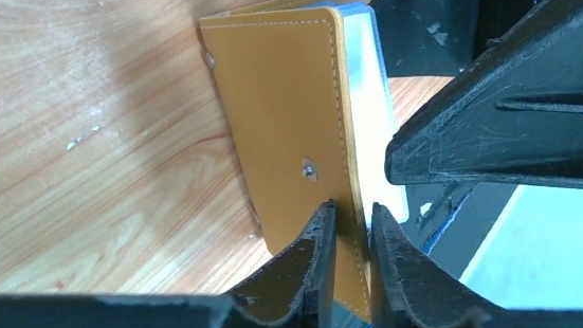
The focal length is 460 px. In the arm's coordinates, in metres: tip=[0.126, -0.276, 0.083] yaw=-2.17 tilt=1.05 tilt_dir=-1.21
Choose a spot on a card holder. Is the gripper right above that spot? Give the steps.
Card holder: at (276, 56)
Spot straight below the gripper: (282, 196)
Error right in the picture ≈ -0.018 m
Error up in the picture ≈ 0.049 m
Picture right, in the arm's axes = (cos(yaw), sin(yaw)) = (cos(-2.17), sin(-2.17)) = (-0.564, -0.826)
Picture up, in the arm's axes = (-sin(yaw), cos(yaw)) = (0.826, -0.564)
Move = error right × picture right + error up × picture up = -0.018 × (-0.564, -0.826) + 0.049 × (0.826, -0.564) = (0.051, -0.013) m
Target = tip + move = (0.126, -0.276) + (0.051, -0.013) = (0.177, -0.289) m
Length of the move = √(0.051² + (-0.013)²) = 0.053 m
Lined up (within 0.02 m)? 0.053 ≥ 0.02, so no
